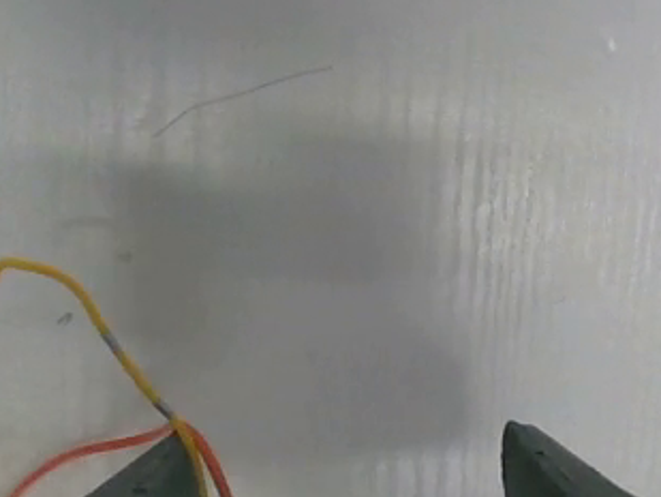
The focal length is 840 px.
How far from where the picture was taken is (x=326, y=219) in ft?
0.529

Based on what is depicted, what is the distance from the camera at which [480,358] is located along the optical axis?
0.167 meters

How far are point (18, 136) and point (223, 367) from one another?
57mm

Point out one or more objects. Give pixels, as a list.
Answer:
- yellow wire (135, 375)

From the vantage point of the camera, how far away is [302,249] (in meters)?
0.162

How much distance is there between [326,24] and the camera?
15.6 cm

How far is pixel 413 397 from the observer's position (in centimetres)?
16.7

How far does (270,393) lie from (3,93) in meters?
0.074

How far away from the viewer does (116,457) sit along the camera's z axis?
0.165 metres

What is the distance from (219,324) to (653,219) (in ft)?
0.289

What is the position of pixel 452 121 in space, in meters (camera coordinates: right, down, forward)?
(0.023, -0.024, 0.160)

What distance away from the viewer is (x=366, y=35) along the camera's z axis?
157 mm

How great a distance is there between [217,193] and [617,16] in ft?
0.268

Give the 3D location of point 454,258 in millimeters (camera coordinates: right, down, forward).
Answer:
(24, 2, 164)

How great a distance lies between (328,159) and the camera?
159mm
